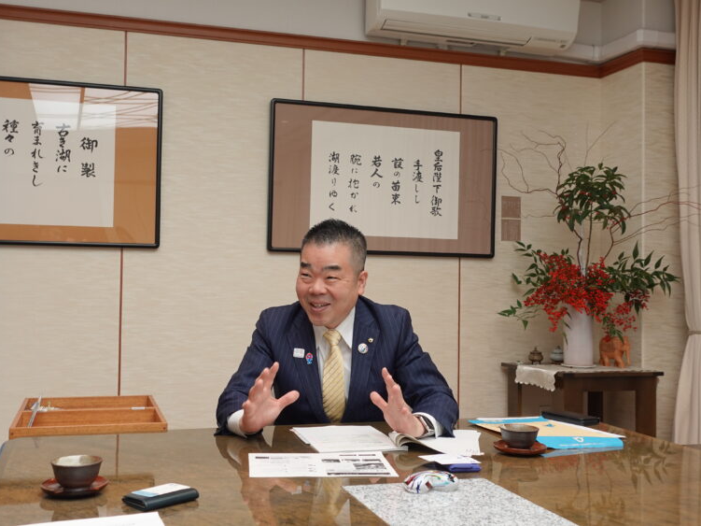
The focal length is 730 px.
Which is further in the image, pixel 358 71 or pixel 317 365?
pixel 358 71

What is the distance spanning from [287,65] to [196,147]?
643mm

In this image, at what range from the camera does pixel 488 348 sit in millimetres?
4086

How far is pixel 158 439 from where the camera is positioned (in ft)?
6.04

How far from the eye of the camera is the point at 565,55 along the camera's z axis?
422 cm

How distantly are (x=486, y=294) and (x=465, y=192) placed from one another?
0.58 m

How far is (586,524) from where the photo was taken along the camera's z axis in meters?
1.26

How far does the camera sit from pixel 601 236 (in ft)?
13.9

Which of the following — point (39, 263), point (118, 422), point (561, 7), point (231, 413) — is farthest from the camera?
point (561, 7)

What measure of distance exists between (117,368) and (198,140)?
3.90 ft

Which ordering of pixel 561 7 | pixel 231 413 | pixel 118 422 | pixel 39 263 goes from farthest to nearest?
pixel 561 7 > pixel 39 263 > pixel 118 422 > pixel 231 413

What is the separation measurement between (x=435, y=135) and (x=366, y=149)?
408mm

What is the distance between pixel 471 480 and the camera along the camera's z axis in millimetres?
1529

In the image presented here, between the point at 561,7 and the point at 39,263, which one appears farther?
the point at 561,7

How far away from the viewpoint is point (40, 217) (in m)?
3.34

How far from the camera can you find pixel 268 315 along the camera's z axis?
93.2 inches

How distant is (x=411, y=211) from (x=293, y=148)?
28.4 inches

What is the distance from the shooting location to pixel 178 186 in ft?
11.7

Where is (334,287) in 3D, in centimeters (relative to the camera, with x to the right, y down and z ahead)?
(-5, 7, 224)

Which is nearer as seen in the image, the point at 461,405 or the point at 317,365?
the point at 317,365

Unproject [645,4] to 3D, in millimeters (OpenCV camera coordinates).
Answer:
(1567, -1376, 3970)

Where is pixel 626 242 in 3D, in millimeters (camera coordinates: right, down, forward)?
(1505, -112, 4067)

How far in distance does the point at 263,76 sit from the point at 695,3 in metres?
2.25
